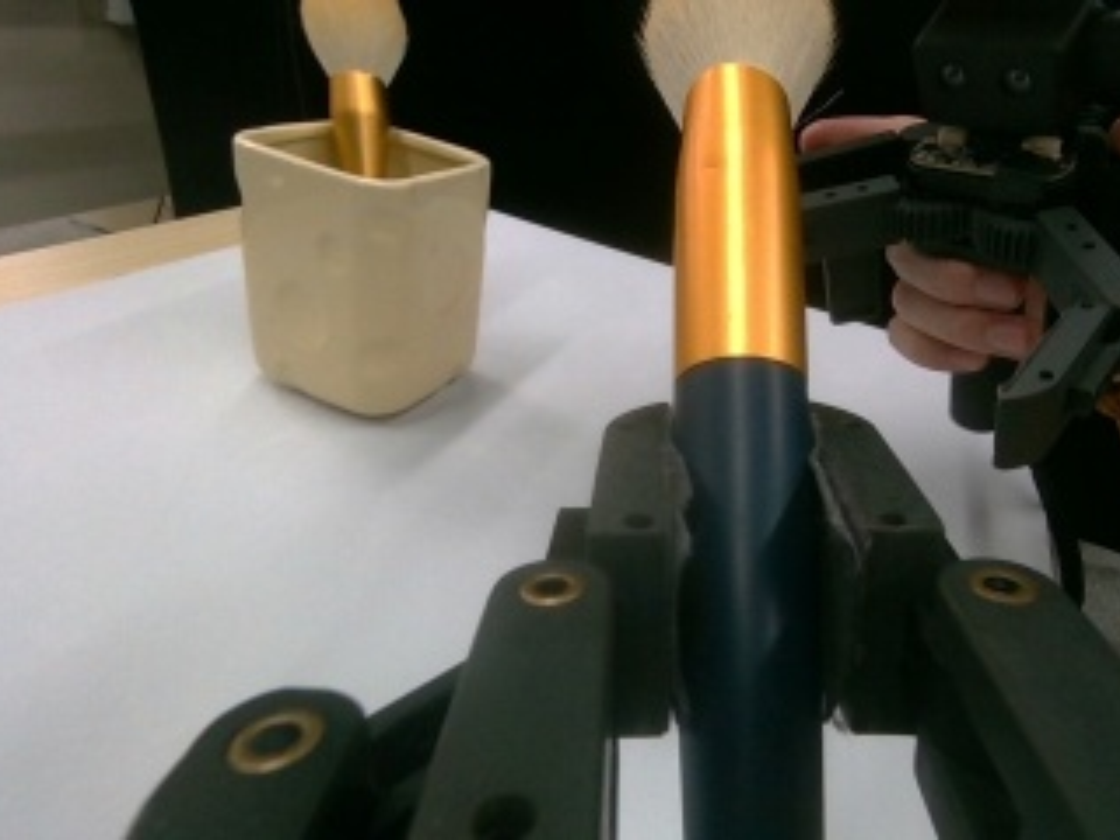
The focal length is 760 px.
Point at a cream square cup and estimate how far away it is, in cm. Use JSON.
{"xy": [365, 246], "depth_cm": 29.4}
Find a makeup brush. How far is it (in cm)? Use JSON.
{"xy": [355, 61], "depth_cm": 32.8}
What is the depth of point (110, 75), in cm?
140.5
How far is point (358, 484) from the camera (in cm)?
30.1
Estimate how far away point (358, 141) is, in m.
0.332
